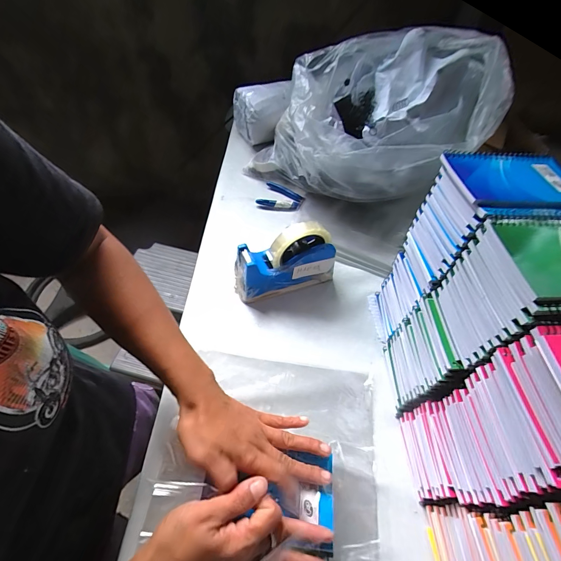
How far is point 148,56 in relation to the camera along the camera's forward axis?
961mm

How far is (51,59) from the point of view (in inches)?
39.81

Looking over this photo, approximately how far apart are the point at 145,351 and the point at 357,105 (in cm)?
54.7

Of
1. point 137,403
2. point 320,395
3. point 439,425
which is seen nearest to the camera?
point 439,425

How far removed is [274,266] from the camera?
48.2cm

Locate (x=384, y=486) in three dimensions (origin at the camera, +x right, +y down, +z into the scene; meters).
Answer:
(0.126, 0.248, 0.372)

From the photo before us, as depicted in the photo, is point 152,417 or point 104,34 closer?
point 152,417

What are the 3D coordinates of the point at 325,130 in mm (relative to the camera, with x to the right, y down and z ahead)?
(75, -250, 515)

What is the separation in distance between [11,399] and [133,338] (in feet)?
0.399

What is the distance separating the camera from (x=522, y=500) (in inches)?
9.13

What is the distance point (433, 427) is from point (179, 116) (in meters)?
1.186

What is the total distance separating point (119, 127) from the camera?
1.191 meters

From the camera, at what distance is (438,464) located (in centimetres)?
33.0

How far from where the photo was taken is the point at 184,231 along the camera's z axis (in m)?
1.429

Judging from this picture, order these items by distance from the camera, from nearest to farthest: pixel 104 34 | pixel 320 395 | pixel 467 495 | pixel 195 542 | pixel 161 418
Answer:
pixel 195 542, pixel 467 495, pixel 161 418, pixel 320 395, pixel 104 34

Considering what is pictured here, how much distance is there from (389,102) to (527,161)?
27.2cm

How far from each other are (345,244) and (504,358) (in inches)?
15.19

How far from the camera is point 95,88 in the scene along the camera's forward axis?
42.86 inches

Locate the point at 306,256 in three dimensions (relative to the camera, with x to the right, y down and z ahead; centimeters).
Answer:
(3.9, -3.7, 47.3)

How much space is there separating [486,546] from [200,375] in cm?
30.2

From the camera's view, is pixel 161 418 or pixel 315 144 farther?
pixel 315 144

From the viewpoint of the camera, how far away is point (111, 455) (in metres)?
0.411

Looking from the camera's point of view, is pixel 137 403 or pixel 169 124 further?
pixel 169 124
